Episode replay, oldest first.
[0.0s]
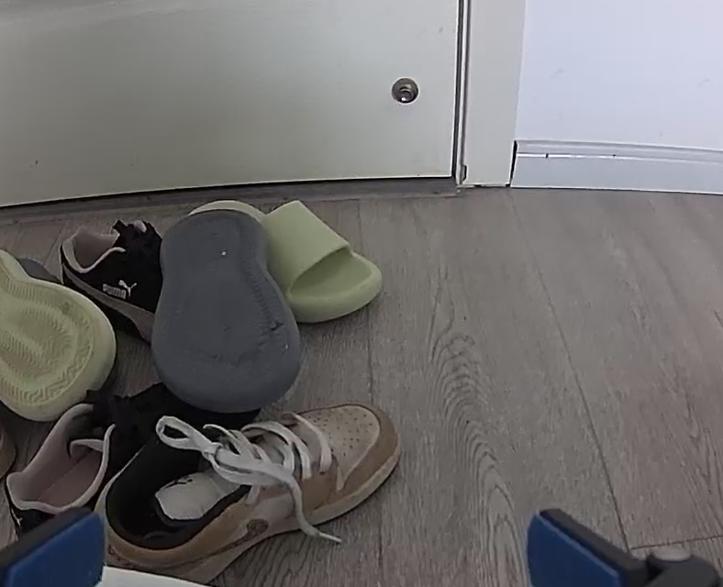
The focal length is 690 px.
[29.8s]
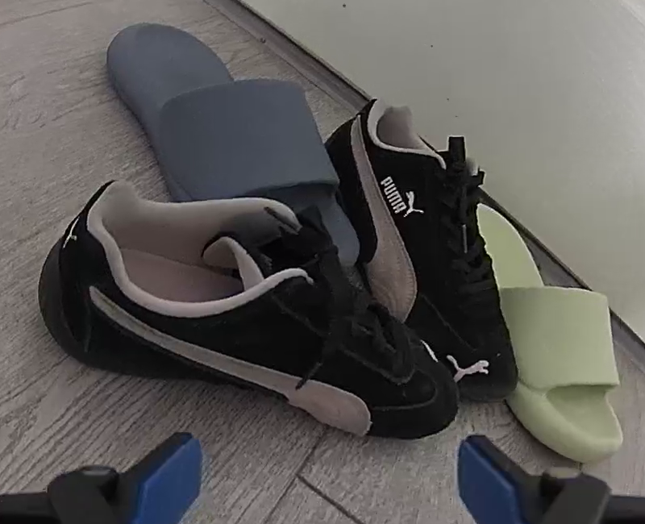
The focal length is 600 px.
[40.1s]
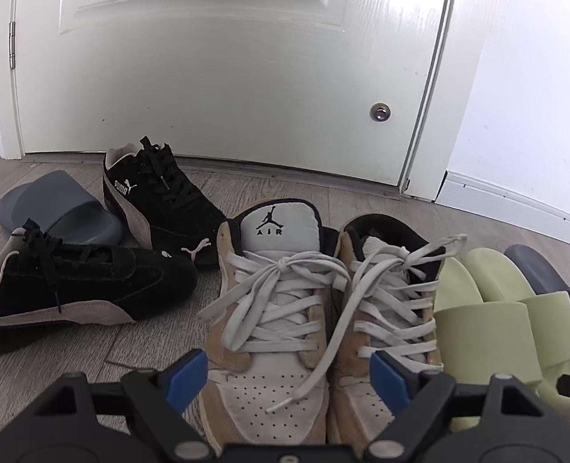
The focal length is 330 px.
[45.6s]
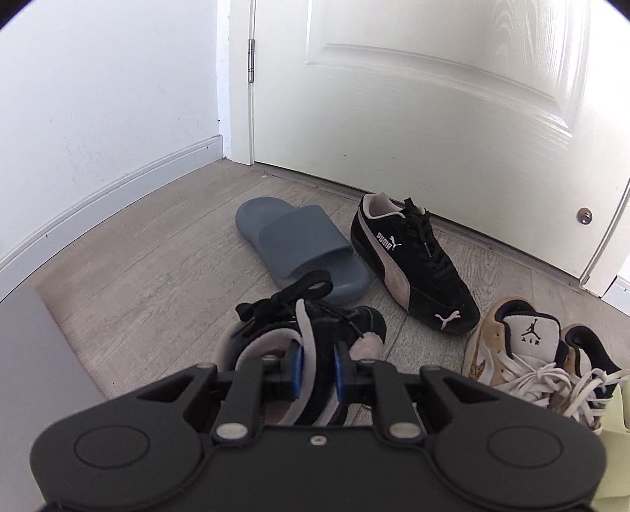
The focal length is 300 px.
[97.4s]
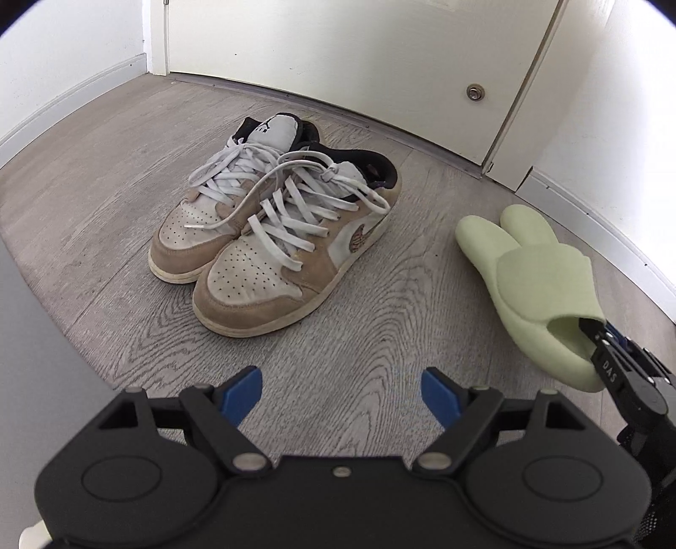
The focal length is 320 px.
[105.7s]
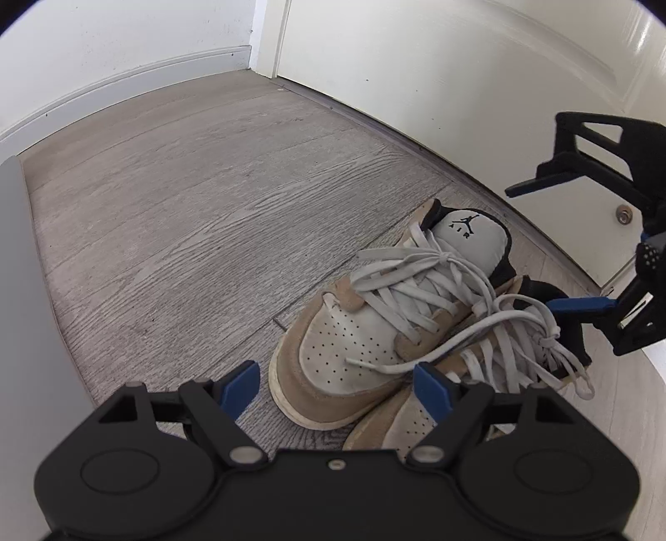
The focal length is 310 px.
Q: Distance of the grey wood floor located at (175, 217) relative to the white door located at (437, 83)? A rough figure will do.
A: Roughly 43 cm.
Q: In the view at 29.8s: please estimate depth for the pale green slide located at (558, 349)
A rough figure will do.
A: Looks like 42 cm.
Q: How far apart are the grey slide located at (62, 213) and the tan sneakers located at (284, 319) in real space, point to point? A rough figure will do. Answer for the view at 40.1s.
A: Around 29 cm, point to point.
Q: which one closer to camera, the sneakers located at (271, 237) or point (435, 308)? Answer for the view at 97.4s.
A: The sneakers located at (271, 237).
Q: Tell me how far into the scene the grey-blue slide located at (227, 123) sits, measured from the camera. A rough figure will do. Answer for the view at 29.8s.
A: 35 cm.
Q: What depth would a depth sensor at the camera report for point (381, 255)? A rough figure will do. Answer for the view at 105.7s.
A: Close to 22 cm.
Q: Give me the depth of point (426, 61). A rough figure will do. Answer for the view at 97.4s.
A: 39 cm from the camera.
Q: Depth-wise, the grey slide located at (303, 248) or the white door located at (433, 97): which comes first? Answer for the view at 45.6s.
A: That's the grey slide.
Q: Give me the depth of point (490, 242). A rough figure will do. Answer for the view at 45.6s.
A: 51 cm or so.
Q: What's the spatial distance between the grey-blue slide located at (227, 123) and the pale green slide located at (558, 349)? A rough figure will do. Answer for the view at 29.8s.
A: It comes to 28 cm.
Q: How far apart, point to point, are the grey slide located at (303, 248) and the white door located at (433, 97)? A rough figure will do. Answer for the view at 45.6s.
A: Straight line: 36 cm.
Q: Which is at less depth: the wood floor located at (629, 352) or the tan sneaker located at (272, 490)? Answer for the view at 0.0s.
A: The closer one is the tan sneaker.
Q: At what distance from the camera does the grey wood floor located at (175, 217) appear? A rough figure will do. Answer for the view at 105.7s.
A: It's roughly 29 cm from the lens.
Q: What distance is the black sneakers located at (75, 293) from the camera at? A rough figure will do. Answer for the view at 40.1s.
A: That's 23 cm.
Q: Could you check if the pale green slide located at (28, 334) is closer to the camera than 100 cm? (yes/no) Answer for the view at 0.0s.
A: Yes.
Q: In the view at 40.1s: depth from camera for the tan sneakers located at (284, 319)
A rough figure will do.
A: Close to 23 cm.
